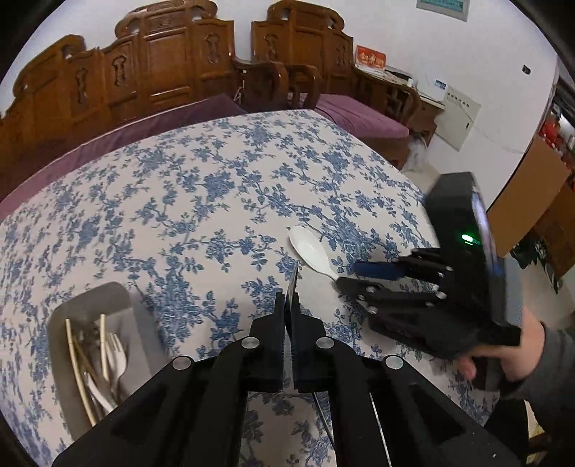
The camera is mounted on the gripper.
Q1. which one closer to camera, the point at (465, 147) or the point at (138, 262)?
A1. The point at (138, 262) is in front.

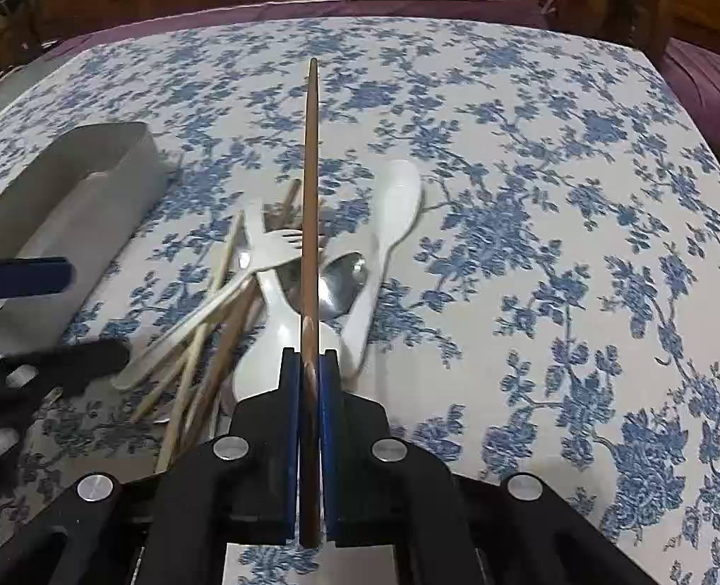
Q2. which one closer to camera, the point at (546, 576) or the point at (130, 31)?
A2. The point at (546, 576) is in front.

